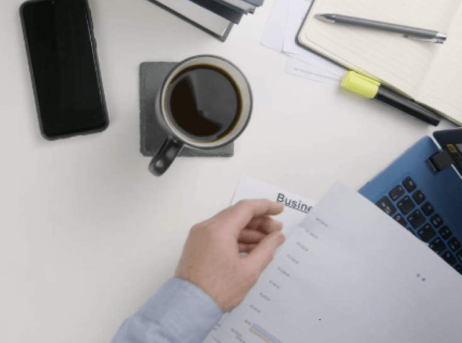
In the real world, the longest dimension of the silver pen at pixel (386, 28) is about 5.6 in.
The gray slate coaster at pixel (149, 119) is roughly 4.2 in across.
The yellow highlighter cap at pixel (360, 84) measures 0.8 in across.
The physical length of the yellow highlighter cap at pixel (360, 84) comes to roughly 1.5 in.
From the lens, the yellow highlighter cap at pixel (360, 84) is about 26.2 in away.
